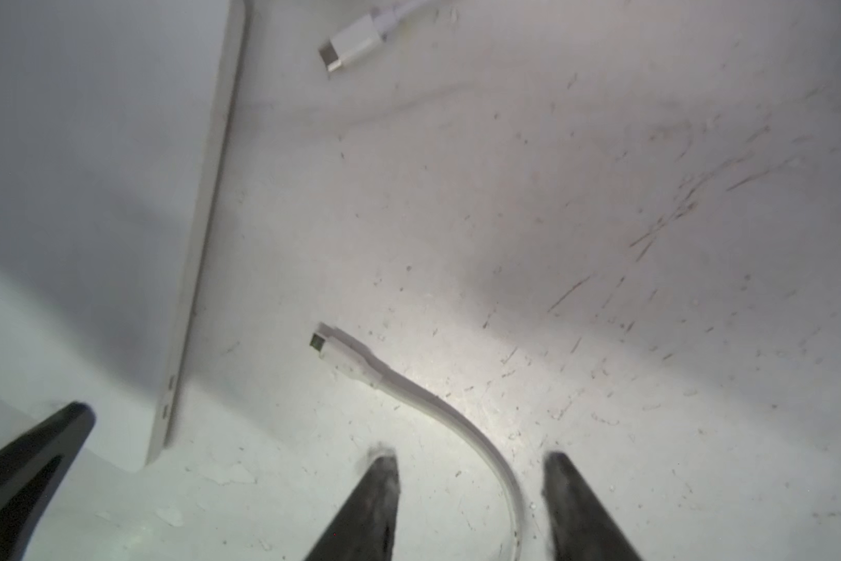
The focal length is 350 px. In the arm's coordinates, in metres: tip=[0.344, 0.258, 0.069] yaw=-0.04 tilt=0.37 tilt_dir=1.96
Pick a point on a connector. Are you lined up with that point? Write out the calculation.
Connector: at (358, 38)
Going straight down, the gripper lands at: (490, 390)
Error right in the picture ≈ -0.050 m
Error up in the picture ≈ 0.128 m
Picture right, in the arm's axes = (cos(yaw), sin(yaw)) = (cos(-0.04), sin(-0.04)) = (0.999, -0.040)
Picture up, in the arm's axes = (-sin(yaw), cos(yaw)) = (0.040, 0.999)
Move = error right · picture right + error up · picture up = -0.050 · (0.999, -0.040) + 0.128 · (0.040, 0.999) = (-0.045, 0.130) m
Target = tip + move = (0.344, 0.258) + (-0.045, 0.130) = (0.299, 0.388) m
Distance to move = √((-0.045)² + 0.130²) = 0.138 m
Lined up (within 0.02 m)? 0.138 ≥ 0.02, so no
